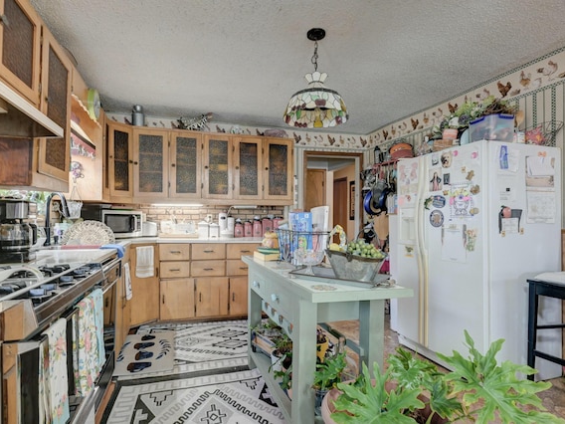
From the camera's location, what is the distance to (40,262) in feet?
5.69

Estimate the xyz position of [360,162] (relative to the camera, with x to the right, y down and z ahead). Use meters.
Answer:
(1.18, -0.75, 4.80)

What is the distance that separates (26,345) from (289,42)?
2217 millimetres

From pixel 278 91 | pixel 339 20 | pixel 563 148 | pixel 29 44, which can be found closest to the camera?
pixel 29 44

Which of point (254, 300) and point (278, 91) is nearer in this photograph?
point (254, 300)

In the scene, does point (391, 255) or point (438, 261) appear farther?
point (391, 255)

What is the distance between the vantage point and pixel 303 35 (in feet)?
7.07

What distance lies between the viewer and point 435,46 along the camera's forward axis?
7.55ft

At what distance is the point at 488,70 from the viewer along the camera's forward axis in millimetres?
2701

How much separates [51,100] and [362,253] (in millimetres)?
1909

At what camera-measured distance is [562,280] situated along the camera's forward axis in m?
2.01

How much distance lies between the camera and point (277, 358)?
191 cm

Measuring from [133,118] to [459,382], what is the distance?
3.92m

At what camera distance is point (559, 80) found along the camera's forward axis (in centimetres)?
239

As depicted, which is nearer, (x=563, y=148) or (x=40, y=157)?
(x=40, y=157)

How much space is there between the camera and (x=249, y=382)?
2.27 m

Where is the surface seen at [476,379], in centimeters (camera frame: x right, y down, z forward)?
(50, 43, 81)

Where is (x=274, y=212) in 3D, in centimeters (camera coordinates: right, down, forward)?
(-12, 1, 449)

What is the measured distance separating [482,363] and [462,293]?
168 centimetres

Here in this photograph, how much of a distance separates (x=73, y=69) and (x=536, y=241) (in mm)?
3493

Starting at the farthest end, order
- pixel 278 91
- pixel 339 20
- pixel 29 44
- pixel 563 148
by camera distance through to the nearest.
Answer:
pixel 278 91
pixel 563 148
pixel 339 20
pixel 29 44

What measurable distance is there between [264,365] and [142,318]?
178 cm

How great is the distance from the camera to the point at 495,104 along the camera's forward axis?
2371 millimetres
